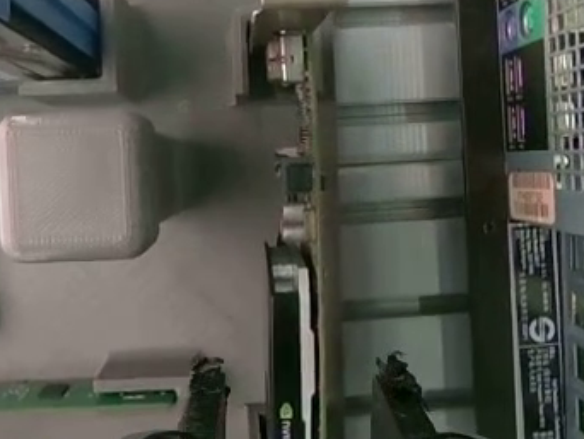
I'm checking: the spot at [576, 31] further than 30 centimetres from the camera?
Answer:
Nope
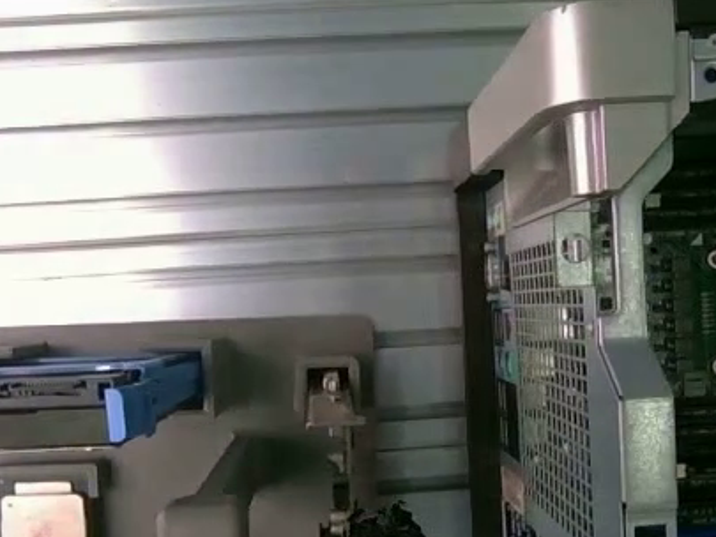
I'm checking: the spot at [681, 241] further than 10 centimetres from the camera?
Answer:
Yep
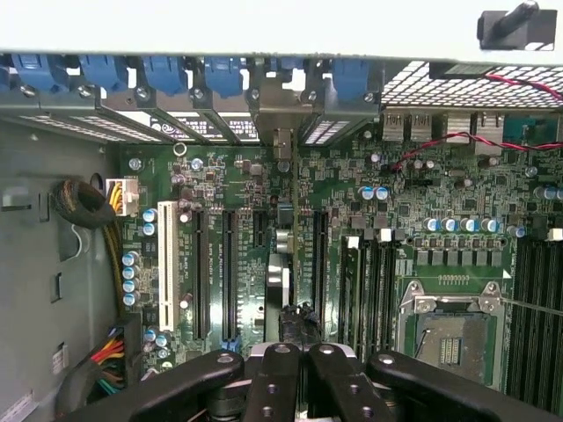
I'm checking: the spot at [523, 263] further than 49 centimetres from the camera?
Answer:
Nope
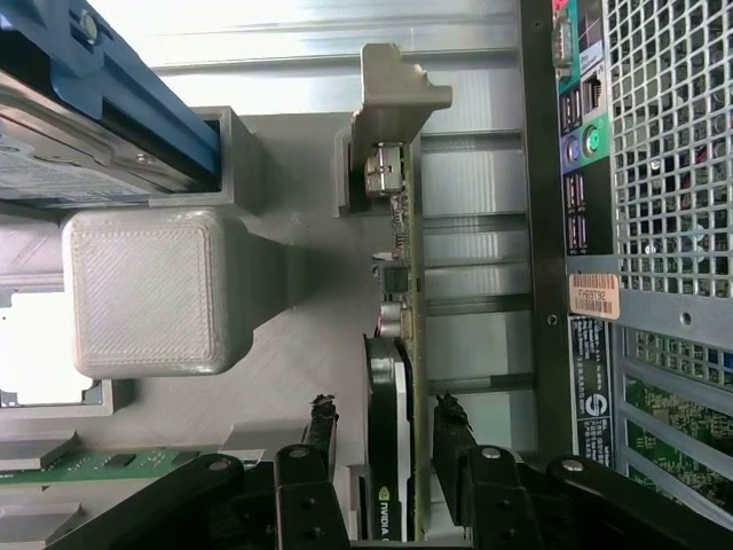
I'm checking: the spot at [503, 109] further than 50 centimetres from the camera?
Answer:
Nope
